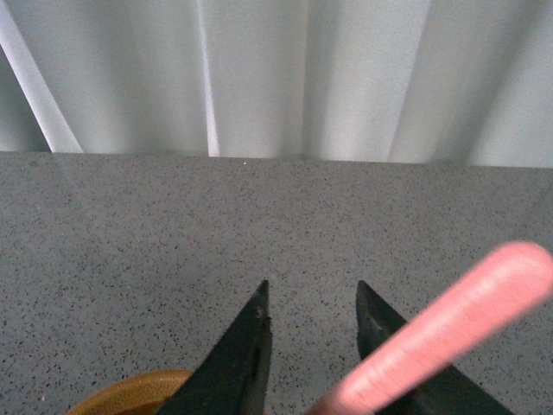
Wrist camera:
- the point at (x=486, y=277) z distance from camera: 64 mm.
- nearer to lens (the point at (x=96, y=249) / the point at (x=465, y=360)): The point at (x=465, y=360).
- distance between the point at (x=465, y=360) and the point at (x=96, y=249): 326 mm.
- farther of the point at (x=162, y=230) and the point at (x=292, y=316): The point at (x=162, y=230).
- camera depth of the point at (x=303, y=250): 324 mm.
